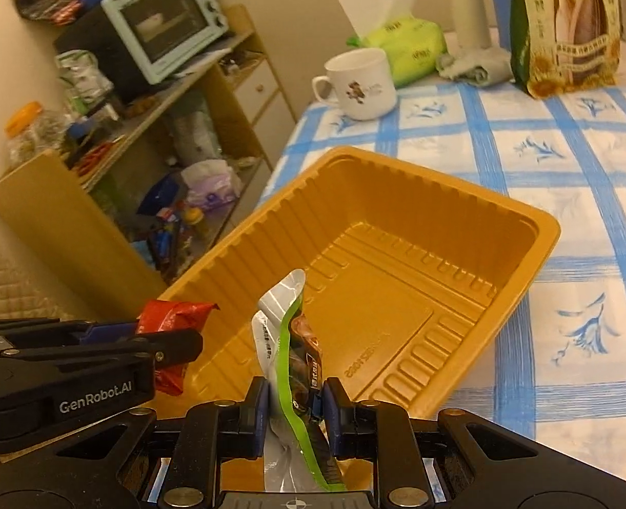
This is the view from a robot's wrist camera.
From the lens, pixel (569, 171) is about 32.0cm away.
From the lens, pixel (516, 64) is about 42.2cm away.
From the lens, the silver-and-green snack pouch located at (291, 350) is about 13.6cm away.
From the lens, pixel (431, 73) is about 55.2cm away.
